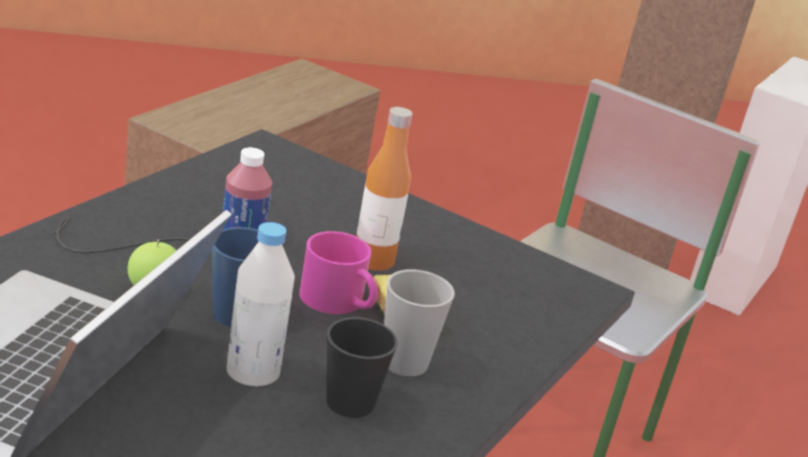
The scene depth at the cup at <415, 318> is 1.36 meters.
The estimated depth of the laptop at <90, 352> from the camera is 1.12 meters.
The spot at pixel <680, 89> has a depth from the camera of 3.35 meters.
Looking through the camera, the bottle at <261, 310> is about 1.29 meters away.
The direct distance between the spot at pixel <354, 186> and the laptop at <90, 352> works out to 0.78 meters.
Given the spot at pixel <21, 209> and the spot at pixel <354, 186>, the farther one from the lens is the spot at pixel <21, 209>.
The spot at pixel <387, 102> has a depth from the camera of 4.66 meters.
The spot at pixel <777, 449> appears at a camera distance of 3.01 meters.
